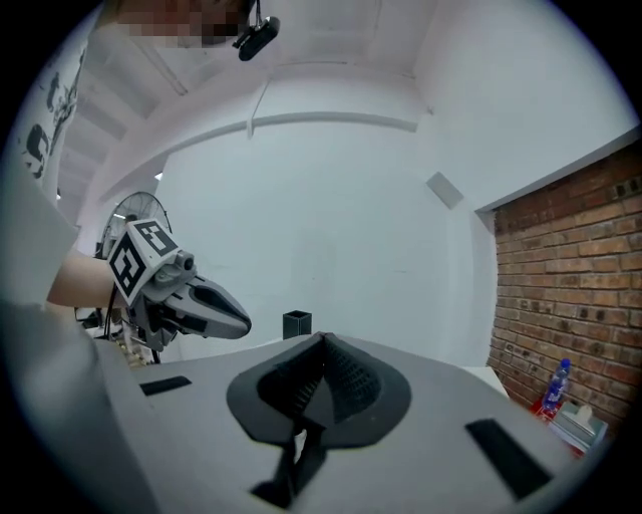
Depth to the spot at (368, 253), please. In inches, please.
35.1in.
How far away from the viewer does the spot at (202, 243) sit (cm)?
95.5cm.
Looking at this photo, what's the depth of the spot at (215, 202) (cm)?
98.2cm.
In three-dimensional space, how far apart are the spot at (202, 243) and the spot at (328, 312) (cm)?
103.4cm.
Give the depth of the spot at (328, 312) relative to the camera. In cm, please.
86.9cm.
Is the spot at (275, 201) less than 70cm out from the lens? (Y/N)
N.
